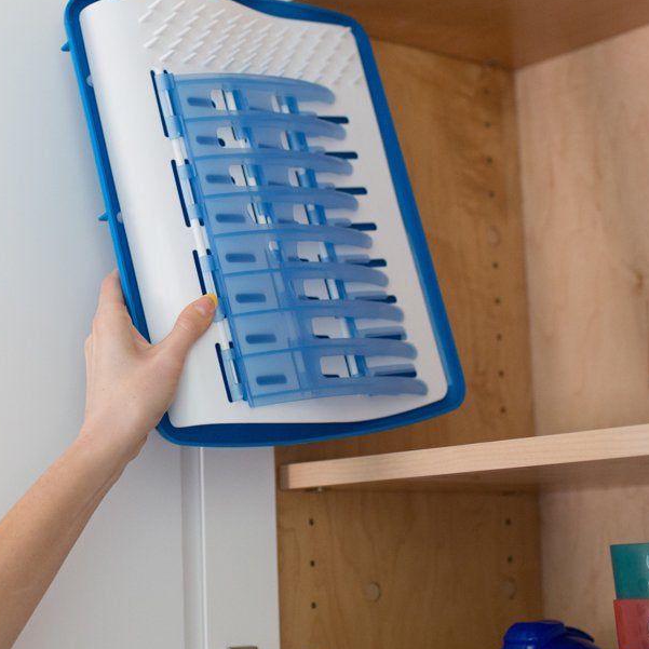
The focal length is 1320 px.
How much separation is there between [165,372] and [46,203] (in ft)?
0.69

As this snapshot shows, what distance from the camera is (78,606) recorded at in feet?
3.57

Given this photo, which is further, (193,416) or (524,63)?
(524,63)

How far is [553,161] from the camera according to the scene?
1443mm

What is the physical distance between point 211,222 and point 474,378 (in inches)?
16.5

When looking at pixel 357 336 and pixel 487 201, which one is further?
pixel 487 201

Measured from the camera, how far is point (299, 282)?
111 cm

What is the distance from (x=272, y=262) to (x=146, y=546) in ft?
0.88

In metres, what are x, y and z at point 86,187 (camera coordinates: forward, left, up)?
(1.16, 0.21, 0.12)

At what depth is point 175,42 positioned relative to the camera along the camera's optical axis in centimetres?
112

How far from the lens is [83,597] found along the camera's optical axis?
109cm

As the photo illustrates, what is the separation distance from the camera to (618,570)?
0.95 m

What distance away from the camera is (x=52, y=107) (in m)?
1.15

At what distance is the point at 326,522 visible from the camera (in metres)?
1.25

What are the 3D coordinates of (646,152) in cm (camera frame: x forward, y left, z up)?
(135, -33, 18)

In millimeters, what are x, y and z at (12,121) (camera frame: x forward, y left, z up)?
(1127, 266, 173)

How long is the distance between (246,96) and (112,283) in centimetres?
20

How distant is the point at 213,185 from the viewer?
1095 millimetres

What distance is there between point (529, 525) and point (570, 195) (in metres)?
0.36

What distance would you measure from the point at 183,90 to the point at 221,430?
0.29m

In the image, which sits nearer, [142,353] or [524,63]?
[142,353]
